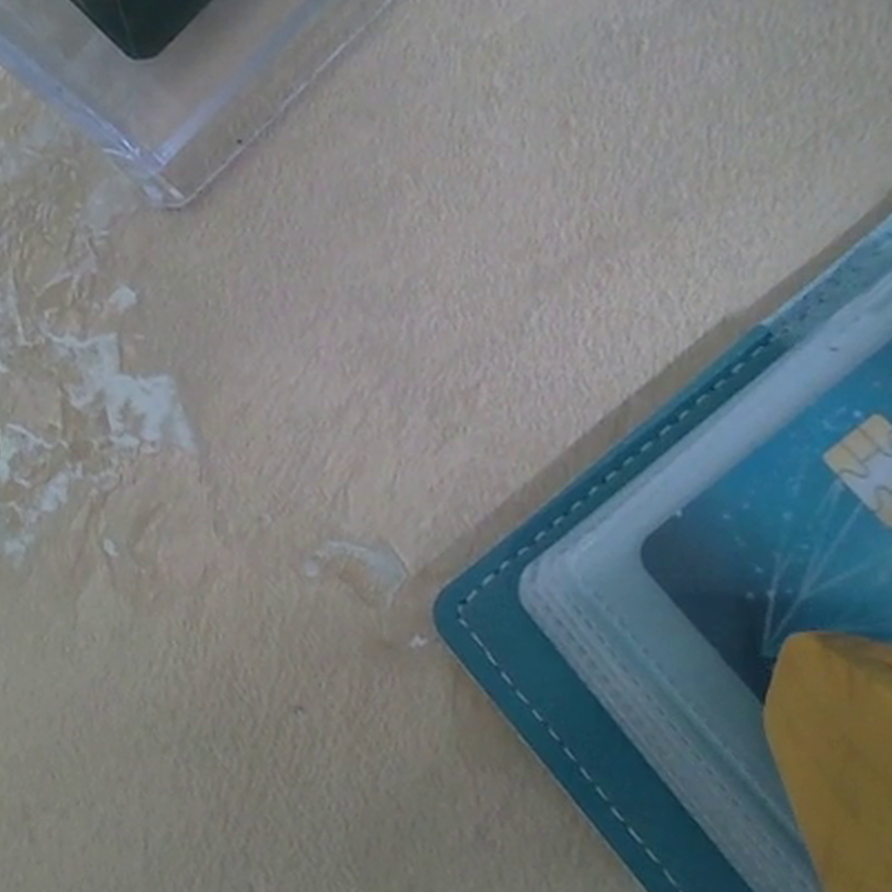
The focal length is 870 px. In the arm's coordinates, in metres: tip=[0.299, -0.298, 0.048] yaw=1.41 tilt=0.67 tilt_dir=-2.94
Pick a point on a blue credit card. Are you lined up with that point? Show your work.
Blue credit card: at (882, 520)
Where the gripper would land if it went straight down: (390, 639)
Offset right in the image ≈ 0.060 m
Offset up in the image ≈ 0.017 m
Image right, in the arm's axes = (cos(yaw), sin(yaw)) = (cos(1.41), sin(1.41)) = (0.160, 0.987)
Image up, in the arm's axes = (-sin(yaw), cos(yaw)) = (-0.987, 0.160)
Move = offset right · image right + offset up · image up = 0.060 · (0.160, 0.987) + 0.017 · (-0.987, 0.160) = (-0.007, 0.062) m
Goal = tip + move = (0.299, -0.298) + (-0.007, 0.062) = (0.292, -0.236) m
Distance to move = √((-0.007)² + 0.062²) = 0.062 m
Lined up (within 0.02 m)? 0.062 ≥ 0.02, so no
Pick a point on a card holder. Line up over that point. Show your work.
Card holder: at (833, 480)
Where the gripper would land if it went straight down: (390, 639)
Offset right in the image ≈ 0.055 m
Offset up in the image ≈ 0.022 m
Image right, in the arm's axes = (cos(yaw), sin(yaw)) = (cos(1.41), sin(1.41)) = (0.160, 0.987)
Image up, in the arm's axes = (-sin(yaw), cos(yaw)) = (-0.987, 0.160)
Move = offset right · image right + offset up · image up = 0.055 · (0.160, 0.987) + 0.022 · (-0.987, 0.160) = (-0.013, 0.058) m
Goal = tip + move = (0.299, -0.298) + (-0.013, 0.058) = (0.286, -0.240) m
Distance to move = √((-0.013)² + 0.058²) = 0.059 m
Already lined up (within 0.02 m)? 0.059 ≥ 0.02, so no
